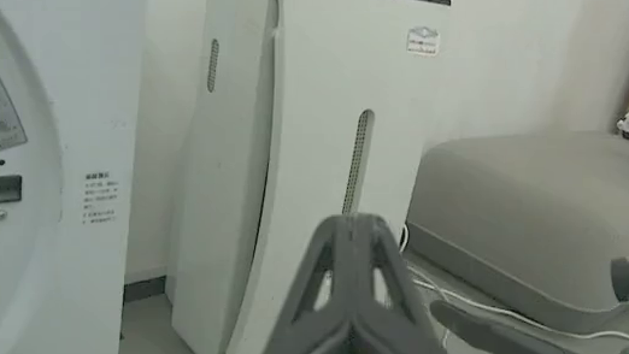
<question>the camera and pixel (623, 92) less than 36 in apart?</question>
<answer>Nope.</answer>
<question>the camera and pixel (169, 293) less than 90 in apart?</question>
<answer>Yep.</answer>
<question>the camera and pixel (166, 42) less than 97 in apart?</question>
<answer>Yep.</answer>
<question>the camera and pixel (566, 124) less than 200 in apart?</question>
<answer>Yep.</answer>
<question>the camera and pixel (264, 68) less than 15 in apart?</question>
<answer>Nope.</answer>
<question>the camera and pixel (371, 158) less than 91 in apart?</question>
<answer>Yep.</answer>
